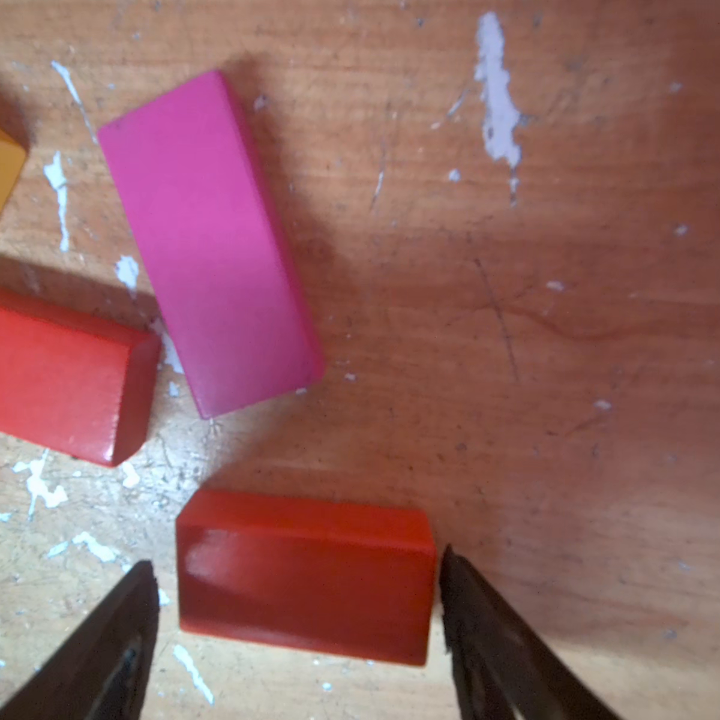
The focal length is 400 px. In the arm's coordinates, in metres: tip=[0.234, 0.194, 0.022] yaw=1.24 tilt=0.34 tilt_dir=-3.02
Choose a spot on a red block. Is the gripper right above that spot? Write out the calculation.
Red block: pixel (297, 573)
Spot straight below the gripper: (303, 582)
Gap right in the picture: about 0.000 m
Gap up in the picture: about 0.005 m
Picture right, in the arm's axes = (cos(yaw), sin(yaw)) = (cos(1.24), sin(1.24)) = (0.325, 0.946)
Picture up, in the arm's axes = (-sin(yaw), cos(yaw)) = (-0.946, 0.325)
Move = gap right * picture right + gap up * picture up = 0.000 * (0.325, 0.946) + 0.005 * (-0.946, 0.325) = (-0.005, 0.002) m
Goal = tip + move = (0.234, 0.194) + (-0.005, 0.002) = (0.229, 0.196) m
Distance to move = sqrt((-0.005)^2 + 0.002^2) = 0.005 m
Lined up (within 0.02 m)? 0.005 < 0.02, so yes
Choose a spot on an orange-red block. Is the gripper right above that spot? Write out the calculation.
Orange-red block: pixel (42, 371)
Spot straight below the gripper: (303, 582)
Gap right in the picture: about -0.058 m
Gap up in the picture: about 0.046 m
Picture right, in the arm's axes = (cos(yaw), sin(yaw)) = (cos(1.24), sin(1.24)) = (0.325, 0.946)
Picture up, in the arm's axes = (-sin(yaw), cos(yaw)) = (-0.946, 0.325)
Move = gap right * picture right + gap up * picture up = -0.058 * (0.325, 0.946) + 0.046 * (-0.946, 0.325) = (-0.062, -0.040) m
Goal = tip + move = (0.234, 0.194) + (-0.062, -0.040) = (0.172, 0.154) m
Distance to move = sqrt((-0.062)^2 + (-0.040)^2) = 0.074 m
Lined up (within 0.02 m)? 0.074 >= 0.02, so no
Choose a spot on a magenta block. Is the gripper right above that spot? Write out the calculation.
Magenta block: pixel (177, 148)
Spot straight below the gripper: (303, 582)
Gap right in the picture: about -0.024 m
Gap up in the picture: about 0.089 m
Picture right, in the arm's axes = (cos(yaw), sin(yaw)) = (cos(1.24), sin(1.24)) = (0.325, 0.946)
Picture up, in the arm's axes = (-sin(yaw), cos(yaw)) = (-0.946, 0.325)
Move = gap right * picture right + gap up * picture up = -0.024 * (0.325, 0.946) + 0.089 * (-0.946, 0.325) = (-0.092, 0.006) m
Goal = tip + move = (0.234, 0.194) + (-0.092, 0.006) = (0.142, 0.200) m
Distance to move = sqrt((-0.092)^2 + 0.006^2) = 0.092 m
Lined up (within 0.02 m)? 0.092 >= 0.02, so no
